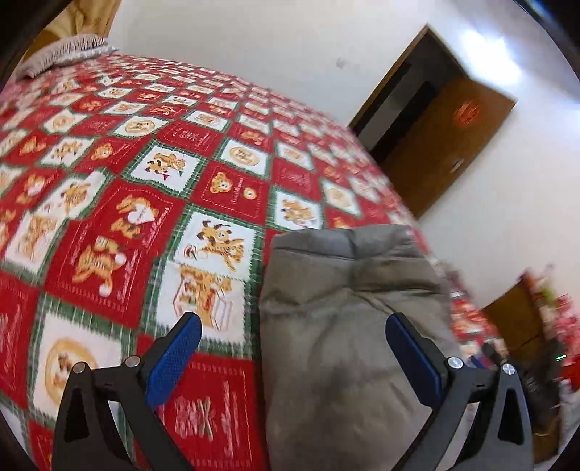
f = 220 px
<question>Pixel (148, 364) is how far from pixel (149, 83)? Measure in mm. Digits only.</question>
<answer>684</answer>
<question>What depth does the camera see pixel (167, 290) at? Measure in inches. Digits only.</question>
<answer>6.0</answer>
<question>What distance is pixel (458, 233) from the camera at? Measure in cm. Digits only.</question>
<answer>167.7</answer>
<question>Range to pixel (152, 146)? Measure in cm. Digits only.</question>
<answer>24.1</answer>
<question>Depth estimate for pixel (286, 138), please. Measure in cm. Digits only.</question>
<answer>48.0</answer>
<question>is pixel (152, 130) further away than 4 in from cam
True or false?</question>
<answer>true</answer>
